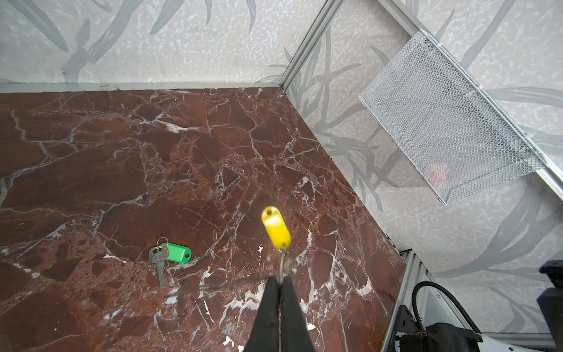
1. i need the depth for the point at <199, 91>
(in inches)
19.9 inches, roughly.
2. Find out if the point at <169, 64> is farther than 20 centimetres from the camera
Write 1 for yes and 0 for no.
1
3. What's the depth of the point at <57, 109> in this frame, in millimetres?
It's 318 millimetres away.
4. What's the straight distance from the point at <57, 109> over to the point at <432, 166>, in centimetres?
Close to 76.7 centimetres.
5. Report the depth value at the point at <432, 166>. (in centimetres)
Maybe 49.5 centimetres.
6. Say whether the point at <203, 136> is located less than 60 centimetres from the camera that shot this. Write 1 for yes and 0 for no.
1
